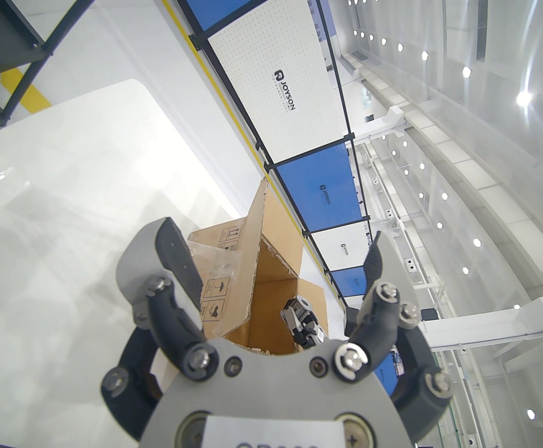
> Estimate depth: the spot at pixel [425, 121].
Around 207.2 in.
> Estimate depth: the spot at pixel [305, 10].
Around 64.6 in.
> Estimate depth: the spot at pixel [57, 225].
Around 10.5 in.
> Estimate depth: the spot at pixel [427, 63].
Around 187.1 in.
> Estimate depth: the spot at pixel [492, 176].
Around 157.8 in.
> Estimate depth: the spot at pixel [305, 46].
Around 72.3 in.
